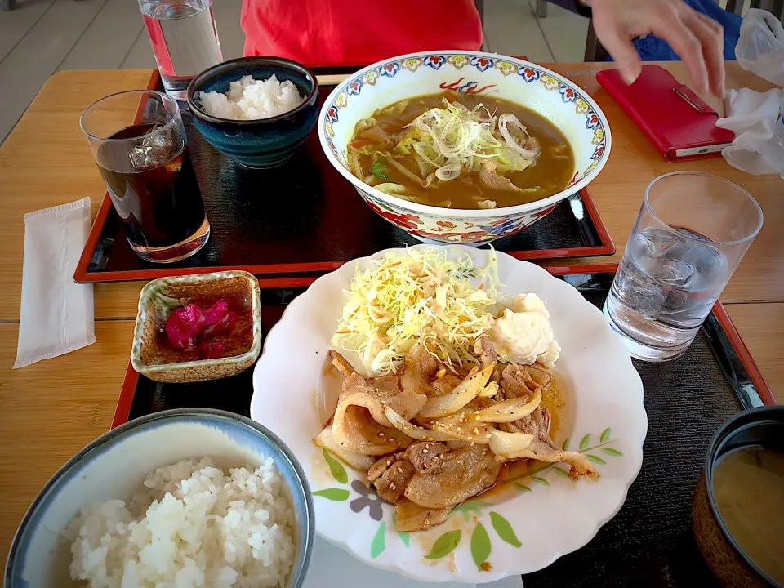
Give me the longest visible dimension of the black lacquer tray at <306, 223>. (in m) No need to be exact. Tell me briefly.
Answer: About 0.36 meters, I think.
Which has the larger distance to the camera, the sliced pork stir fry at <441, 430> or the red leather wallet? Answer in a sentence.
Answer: The farther one is the red leather wallet.
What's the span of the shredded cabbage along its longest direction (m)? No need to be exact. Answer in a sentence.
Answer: My estimate is 0.11 meters.
